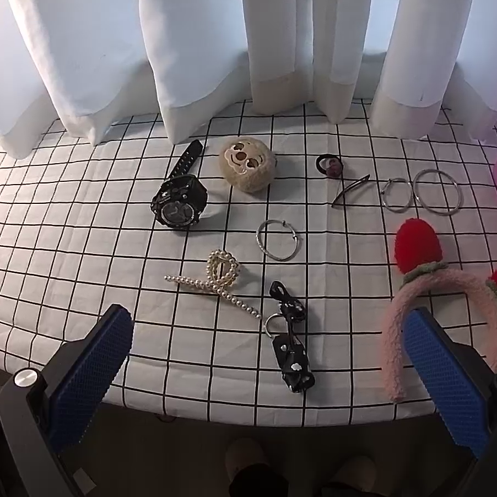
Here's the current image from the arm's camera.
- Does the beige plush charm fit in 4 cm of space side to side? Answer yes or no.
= No
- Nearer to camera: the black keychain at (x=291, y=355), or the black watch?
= black keychain
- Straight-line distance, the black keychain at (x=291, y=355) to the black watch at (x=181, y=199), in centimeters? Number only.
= 20.3
